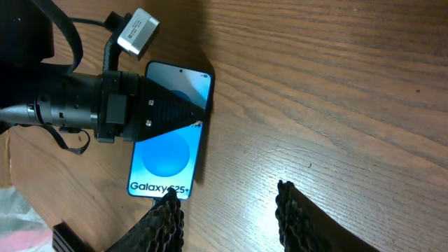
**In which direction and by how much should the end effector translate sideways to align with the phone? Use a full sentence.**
To be in line with the phone, the fingertips should slide 6.7 centimetres to the left.

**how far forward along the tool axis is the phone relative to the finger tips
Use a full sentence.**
The approach-axis offset between the TCP and the phone is 15.5 centimetres.

